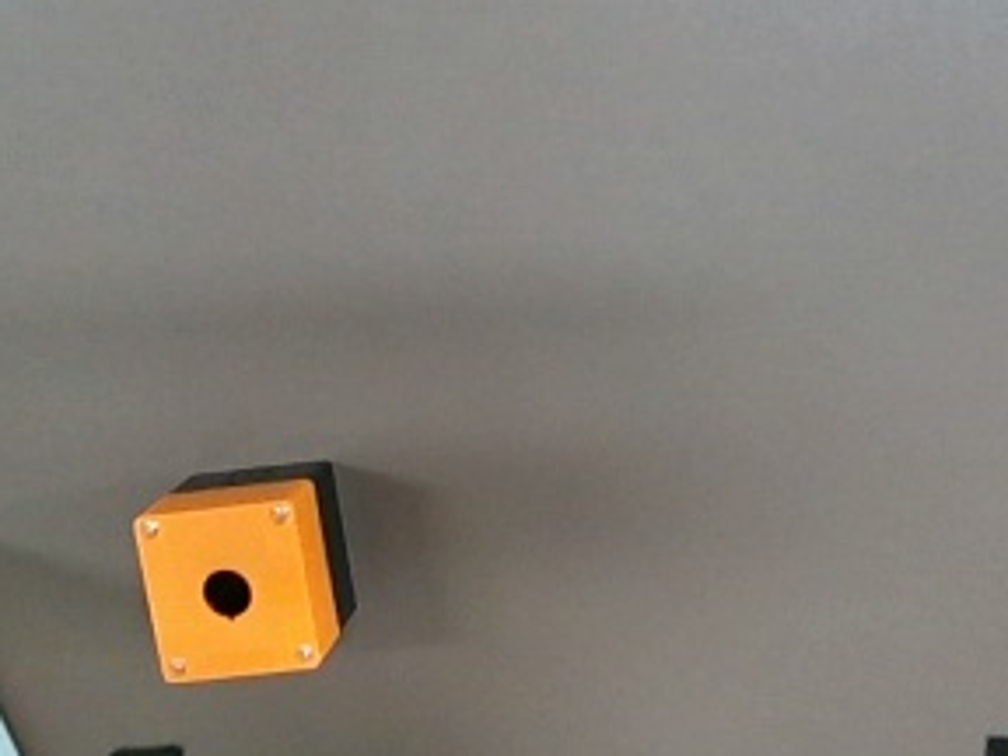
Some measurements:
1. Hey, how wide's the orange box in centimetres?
8.6 centimeters
